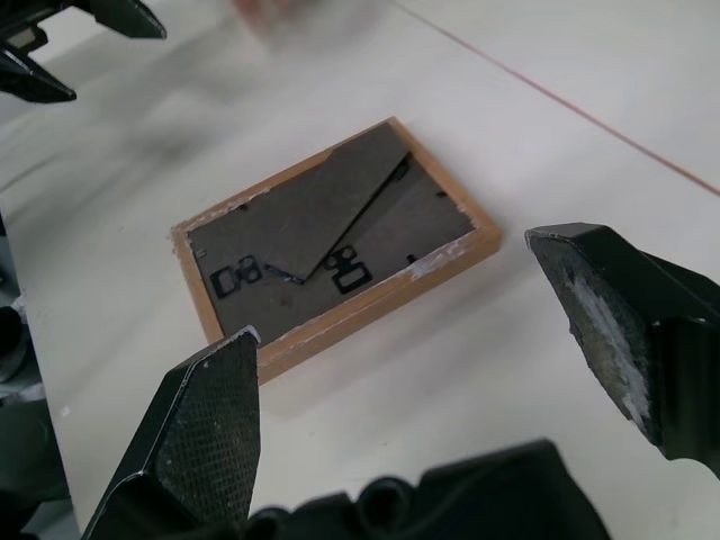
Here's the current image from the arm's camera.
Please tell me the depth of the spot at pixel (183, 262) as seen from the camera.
24.9 centimeters
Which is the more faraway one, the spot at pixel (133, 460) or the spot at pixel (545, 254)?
The spot at pixel (545, 254)
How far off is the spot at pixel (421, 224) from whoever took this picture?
23.2 centimeters
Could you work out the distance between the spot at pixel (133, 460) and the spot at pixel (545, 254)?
8.5 centimeters
